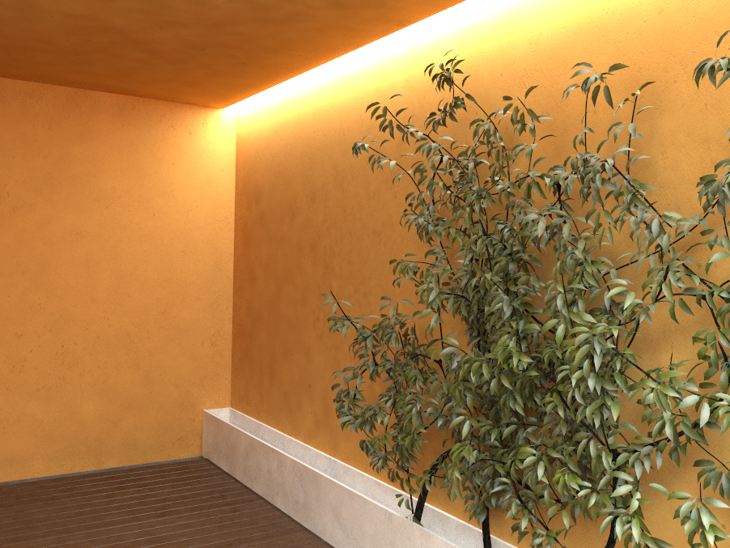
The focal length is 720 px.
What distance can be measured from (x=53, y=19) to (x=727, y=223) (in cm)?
353

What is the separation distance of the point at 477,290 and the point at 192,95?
140 inches

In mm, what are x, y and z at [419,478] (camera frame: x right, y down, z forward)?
(243, 909, 3184)

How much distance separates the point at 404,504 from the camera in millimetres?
4070

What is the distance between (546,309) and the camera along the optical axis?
262 centimetres

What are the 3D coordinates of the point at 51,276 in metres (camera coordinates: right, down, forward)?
(-2.40, 0.02, 5.51)

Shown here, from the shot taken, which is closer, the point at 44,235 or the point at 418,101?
the point at 418,101

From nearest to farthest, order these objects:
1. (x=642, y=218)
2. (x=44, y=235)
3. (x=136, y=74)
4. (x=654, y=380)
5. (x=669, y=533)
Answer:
(x=654, y=380), (x=642, y=218), (x=669, y=533), (x=136, y=74), (x=44, y=235)

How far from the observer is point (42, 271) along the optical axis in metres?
5.48

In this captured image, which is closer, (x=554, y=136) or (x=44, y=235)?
(x=554, y=136)

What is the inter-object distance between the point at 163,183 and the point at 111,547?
2942 mm

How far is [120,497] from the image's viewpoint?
16.6ft

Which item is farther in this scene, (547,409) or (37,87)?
(37,87)

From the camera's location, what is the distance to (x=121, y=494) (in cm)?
511

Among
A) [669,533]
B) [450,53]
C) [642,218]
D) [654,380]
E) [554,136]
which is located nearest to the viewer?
[654,380]

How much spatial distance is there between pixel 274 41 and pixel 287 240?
5.30 ft

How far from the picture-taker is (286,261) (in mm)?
5416

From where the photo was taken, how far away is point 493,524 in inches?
137

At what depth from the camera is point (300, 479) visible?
15.2 feet

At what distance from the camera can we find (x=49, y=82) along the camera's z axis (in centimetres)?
542

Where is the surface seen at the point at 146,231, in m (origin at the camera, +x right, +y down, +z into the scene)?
(-1.79, -0.35, 5.89)

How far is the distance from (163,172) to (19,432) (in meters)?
2.31

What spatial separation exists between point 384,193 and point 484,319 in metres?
1.50
